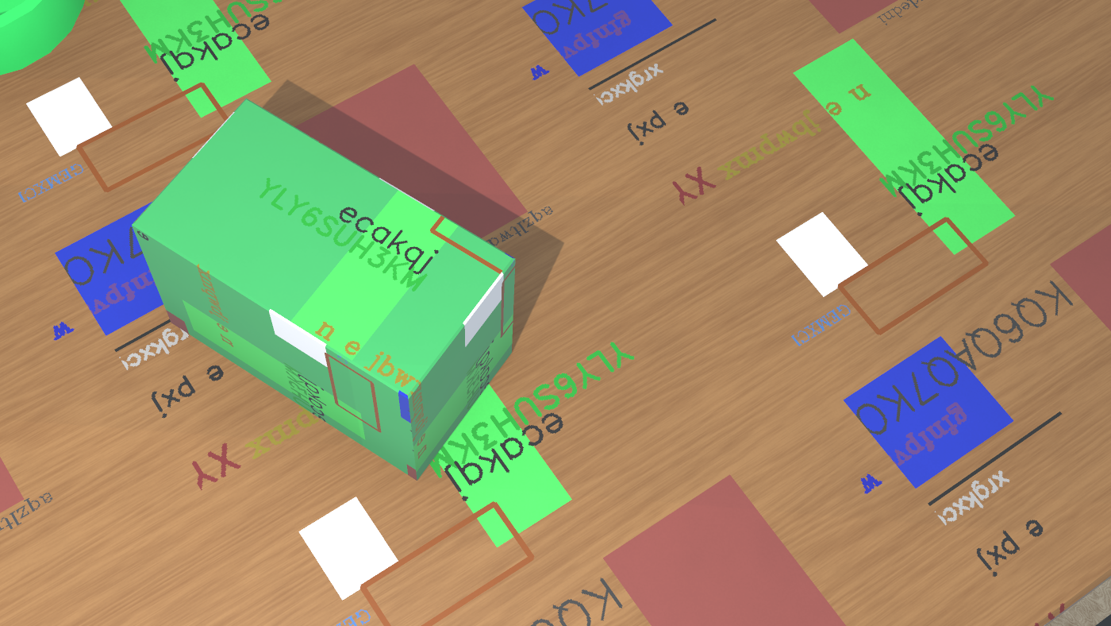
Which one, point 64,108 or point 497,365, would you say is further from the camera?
point 64,108

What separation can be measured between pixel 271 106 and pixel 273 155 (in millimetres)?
110

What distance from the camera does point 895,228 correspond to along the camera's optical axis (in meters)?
0.651

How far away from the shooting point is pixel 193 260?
542 millimetres

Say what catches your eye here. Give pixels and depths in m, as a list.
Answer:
- box (331, 285): 0.539 m

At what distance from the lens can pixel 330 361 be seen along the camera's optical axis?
0.539 m

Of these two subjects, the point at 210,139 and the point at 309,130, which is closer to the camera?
the point at 210,139

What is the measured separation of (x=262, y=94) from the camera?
668 mm

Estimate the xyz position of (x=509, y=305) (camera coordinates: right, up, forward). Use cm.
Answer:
(-1.7, 0.3, 57.5)

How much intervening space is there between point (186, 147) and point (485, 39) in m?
0.137

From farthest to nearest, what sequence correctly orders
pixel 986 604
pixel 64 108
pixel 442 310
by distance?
pixel 64 108
pixel 986 604
pixel 442 310

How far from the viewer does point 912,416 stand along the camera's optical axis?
0.614m

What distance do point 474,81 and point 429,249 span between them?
15.0 cm

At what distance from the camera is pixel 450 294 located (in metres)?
0.540

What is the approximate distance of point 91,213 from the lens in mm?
639

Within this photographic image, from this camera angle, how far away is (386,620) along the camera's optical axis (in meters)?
0.569

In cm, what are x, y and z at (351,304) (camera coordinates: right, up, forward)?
(-7.0, 0.3, 53.7)

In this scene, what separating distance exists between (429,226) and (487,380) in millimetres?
82
